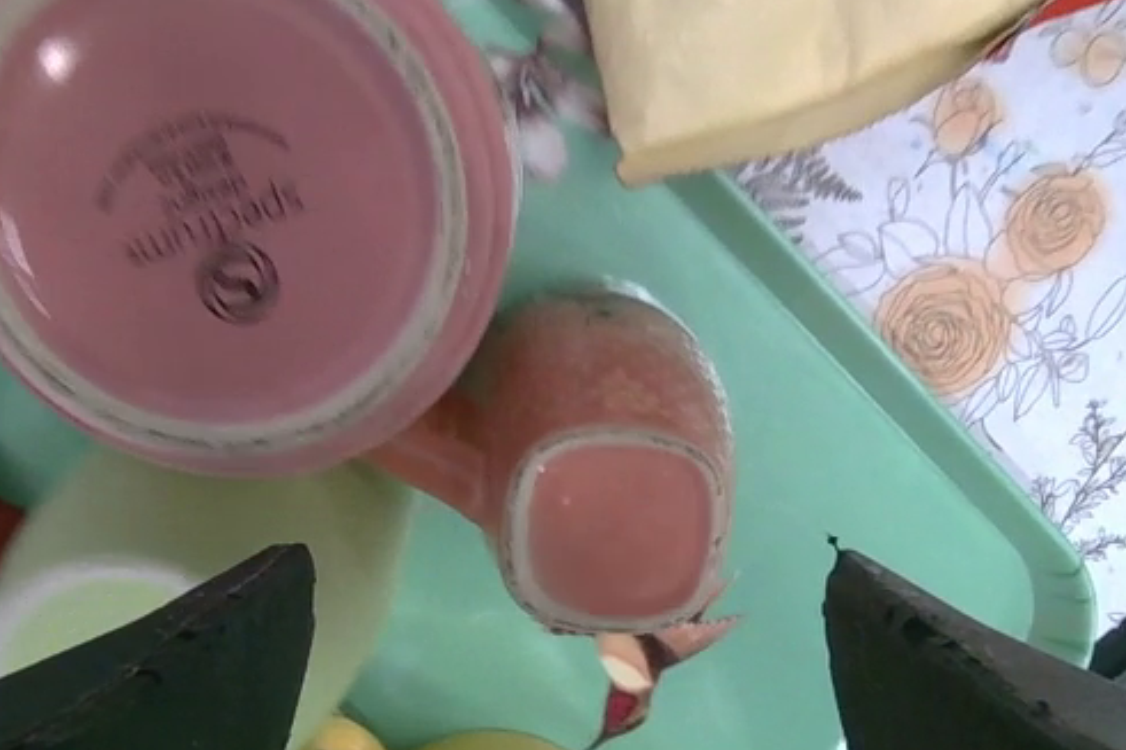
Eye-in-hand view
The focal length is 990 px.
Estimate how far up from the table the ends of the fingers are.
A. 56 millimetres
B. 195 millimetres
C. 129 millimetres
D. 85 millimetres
C.
